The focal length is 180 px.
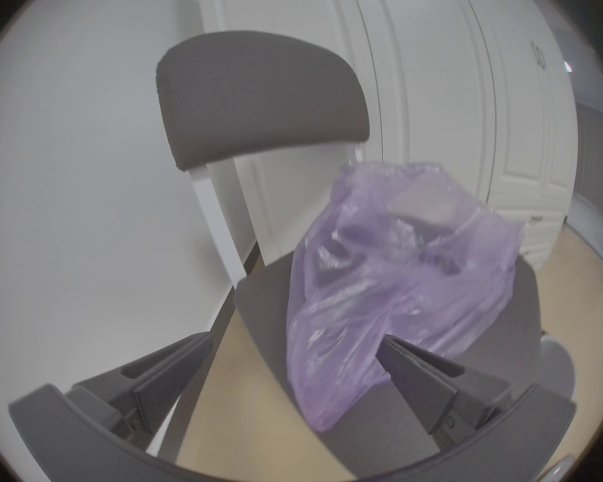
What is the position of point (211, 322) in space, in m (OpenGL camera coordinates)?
(-0.339, -0.305, -0.583)

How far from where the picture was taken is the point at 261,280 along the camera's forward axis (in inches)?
10.32

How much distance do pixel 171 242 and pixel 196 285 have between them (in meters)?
0.17

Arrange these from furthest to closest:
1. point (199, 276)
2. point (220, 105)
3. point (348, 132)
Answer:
point (199, 276) > point (348, 132) > point (220, 105)

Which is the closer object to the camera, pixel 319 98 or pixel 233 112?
pixel 233 112

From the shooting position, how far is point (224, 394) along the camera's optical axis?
0.43 meters

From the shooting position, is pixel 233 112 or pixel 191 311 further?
pixel 191 311

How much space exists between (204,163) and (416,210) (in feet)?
0.94

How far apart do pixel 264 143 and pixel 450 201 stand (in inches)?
10.63

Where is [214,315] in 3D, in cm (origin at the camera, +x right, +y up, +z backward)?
(-33.7, -29.1, -61.2)

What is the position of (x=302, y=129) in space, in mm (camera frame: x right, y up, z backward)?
(3, 171, -246)

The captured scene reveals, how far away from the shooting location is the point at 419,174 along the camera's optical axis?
0.22 metres

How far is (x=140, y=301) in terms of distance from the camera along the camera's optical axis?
12.57 inches

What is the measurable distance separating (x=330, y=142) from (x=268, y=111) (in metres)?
0.13

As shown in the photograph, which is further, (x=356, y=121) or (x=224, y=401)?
(x=224, y=401)

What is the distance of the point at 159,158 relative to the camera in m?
0.39

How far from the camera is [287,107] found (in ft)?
0.72

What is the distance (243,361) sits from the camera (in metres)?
0.54

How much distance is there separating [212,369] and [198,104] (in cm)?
75.0

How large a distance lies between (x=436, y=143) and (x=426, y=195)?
0.33 m

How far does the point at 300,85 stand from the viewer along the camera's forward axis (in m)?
0.22

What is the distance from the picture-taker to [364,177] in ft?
0.73

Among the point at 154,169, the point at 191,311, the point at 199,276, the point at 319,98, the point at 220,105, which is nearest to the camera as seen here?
the point at 220,105
